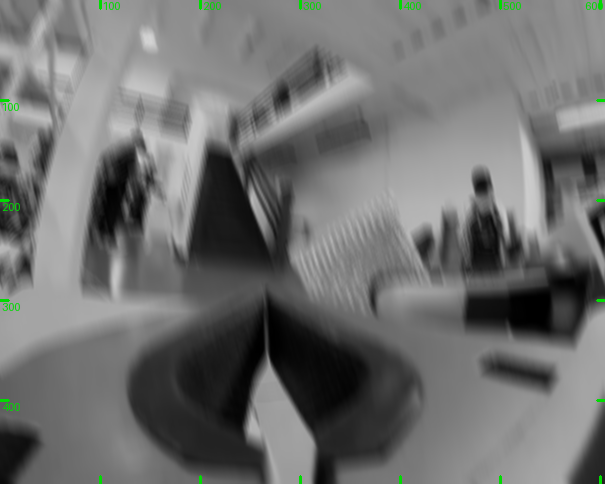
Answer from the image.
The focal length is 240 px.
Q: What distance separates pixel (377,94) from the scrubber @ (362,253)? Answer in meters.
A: 2.94
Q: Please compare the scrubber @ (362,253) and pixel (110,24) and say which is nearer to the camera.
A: scrubber @ (362,253)
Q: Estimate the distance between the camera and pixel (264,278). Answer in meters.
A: 3.02
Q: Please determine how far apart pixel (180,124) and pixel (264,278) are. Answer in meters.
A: 4.82
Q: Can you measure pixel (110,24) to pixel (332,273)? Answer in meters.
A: 1.69
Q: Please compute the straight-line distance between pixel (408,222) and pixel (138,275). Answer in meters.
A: 3.28
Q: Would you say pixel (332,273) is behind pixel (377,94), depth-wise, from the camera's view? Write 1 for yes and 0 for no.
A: 0
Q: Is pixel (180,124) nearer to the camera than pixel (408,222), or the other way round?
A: pixel (408,222)
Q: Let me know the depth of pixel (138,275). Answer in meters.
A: 2.03
